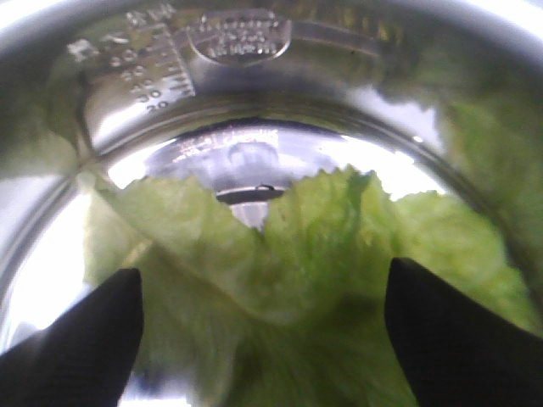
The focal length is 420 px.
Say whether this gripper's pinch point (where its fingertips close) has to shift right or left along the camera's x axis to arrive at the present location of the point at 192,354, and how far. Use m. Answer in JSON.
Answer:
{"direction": "left", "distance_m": 0.022}

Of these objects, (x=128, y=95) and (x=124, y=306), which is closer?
(x=124, y=306)

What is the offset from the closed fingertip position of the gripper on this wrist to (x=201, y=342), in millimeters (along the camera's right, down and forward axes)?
(-19, 19, 11)

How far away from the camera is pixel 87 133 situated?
0.146 m

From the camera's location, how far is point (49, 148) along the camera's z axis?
0.141 metres

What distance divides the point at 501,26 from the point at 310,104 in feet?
0.215

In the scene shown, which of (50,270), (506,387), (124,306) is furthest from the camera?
(50,270)

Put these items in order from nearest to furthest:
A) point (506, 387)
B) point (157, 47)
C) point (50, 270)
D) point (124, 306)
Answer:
1. point (506, 387)
2. point (124, 306)
3. point (157, 47)
4. point (50, 270)

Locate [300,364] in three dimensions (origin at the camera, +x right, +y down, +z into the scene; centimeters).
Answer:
(1.2, 5.4, 12.7)

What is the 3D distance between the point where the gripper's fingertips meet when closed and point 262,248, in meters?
0.014

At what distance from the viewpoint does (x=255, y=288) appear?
130 mm

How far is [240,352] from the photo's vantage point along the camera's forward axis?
0.423 ft

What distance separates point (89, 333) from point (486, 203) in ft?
0.412

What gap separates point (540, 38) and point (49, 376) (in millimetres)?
121

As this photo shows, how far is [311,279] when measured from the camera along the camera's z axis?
0.415 feet

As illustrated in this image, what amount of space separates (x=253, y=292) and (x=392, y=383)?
1.89 inches

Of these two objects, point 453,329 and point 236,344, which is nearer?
point 453,329

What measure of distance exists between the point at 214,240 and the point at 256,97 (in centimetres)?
5.5

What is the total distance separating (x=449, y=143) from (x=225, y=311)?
0.091 m

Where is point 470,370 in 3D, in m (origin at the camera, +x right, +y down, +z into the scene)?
(0.038, 0.034, 0.077)

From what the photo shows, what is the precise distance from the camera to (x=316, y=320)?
12.8 cm

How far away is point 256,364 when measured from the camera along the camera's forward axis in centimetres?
12.8

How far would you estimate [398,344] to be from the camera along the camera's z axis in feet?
0.366

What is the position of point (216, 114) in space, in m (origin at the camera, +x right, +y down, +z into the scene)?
(-0.017, -0.027, 0.159)

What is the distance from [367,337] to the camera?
0.420 ft

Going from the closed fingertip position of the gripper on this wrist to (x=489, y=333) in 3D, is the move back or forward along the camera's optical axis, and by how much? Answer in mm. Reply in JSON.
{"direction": "back", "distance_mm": 42}

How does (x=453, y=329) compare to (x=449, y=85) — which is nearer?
(x=453, y=329)
